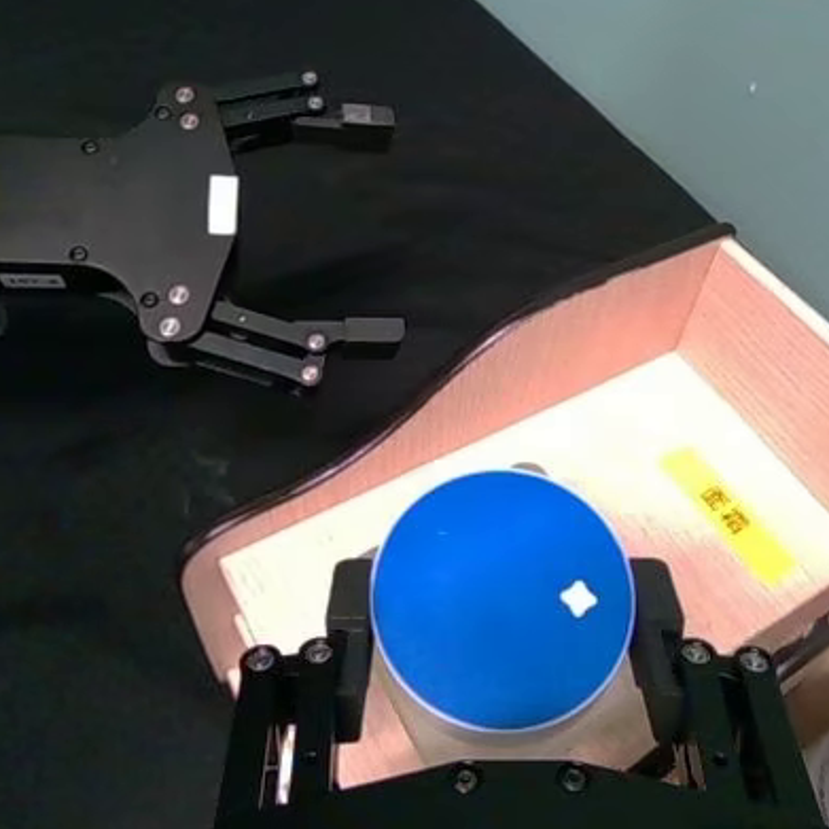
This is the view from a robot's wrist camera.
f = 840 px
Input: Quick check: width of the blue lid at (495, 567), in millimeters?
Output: about 45 mm
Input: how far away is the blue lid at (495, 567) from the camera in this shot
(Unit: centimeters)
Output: about 14.8 cm
